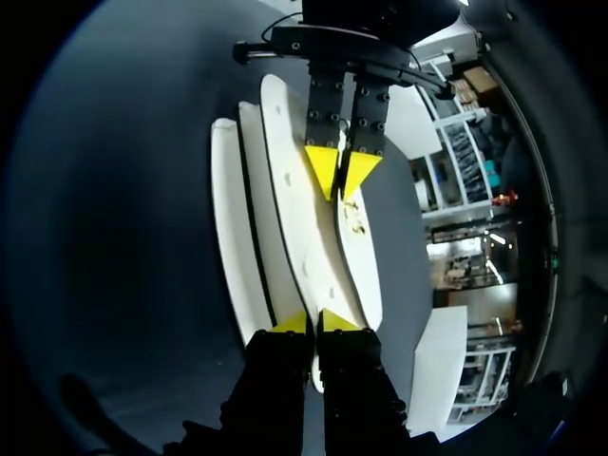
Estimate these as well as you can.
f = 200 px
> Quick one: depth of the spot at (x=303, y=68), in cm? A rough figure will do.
25 centimeters or so.
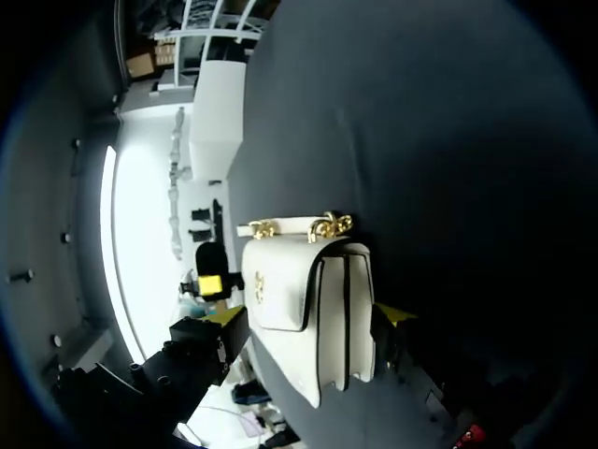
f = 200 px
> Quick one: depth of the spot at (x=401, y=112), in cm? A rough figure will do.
10 centimeters or so.
